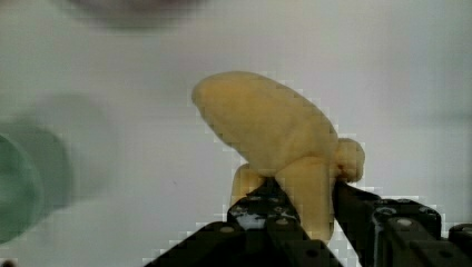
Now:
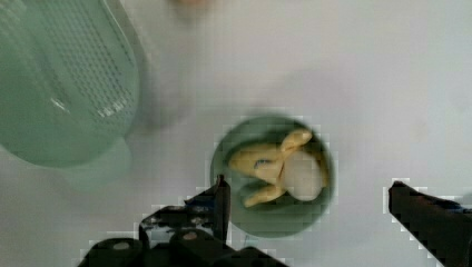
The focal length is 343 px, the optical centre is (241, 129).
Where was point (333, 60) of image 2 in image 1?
out of view
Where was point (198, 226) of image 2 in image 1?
on the gripper
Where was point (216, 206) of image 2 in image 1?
on the gripper
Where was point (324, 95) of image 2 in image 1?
out of view
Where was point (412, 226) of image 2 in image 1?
on the gripper
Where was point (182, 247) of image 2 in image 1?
on the gripper
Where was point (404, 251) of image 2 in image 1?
out of view
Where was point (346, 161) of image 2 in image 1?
out of view
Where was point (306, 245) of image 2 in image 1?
out of view
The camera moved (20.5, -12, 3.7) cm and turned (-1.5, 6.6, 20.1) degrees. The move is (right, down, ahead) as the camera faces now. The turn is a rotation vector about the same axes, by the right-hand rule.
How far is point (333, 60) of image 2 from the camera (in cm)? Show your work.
Match in image 1: out of view, so can't triangulate
Depth ≈ 35.2 cm
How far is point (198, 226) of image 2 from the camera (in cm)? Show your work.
Match in image 1: it moves with the camera, so can't triangulate
Depth ≈ 11.3 cm
